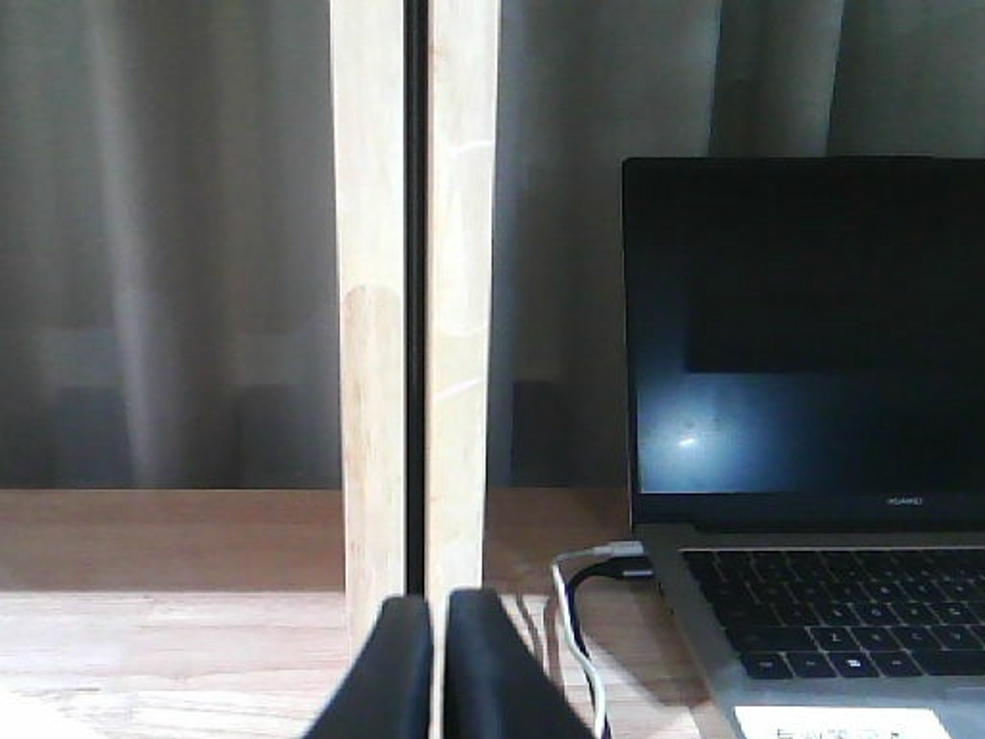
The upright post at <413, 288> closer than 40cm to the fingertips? yes
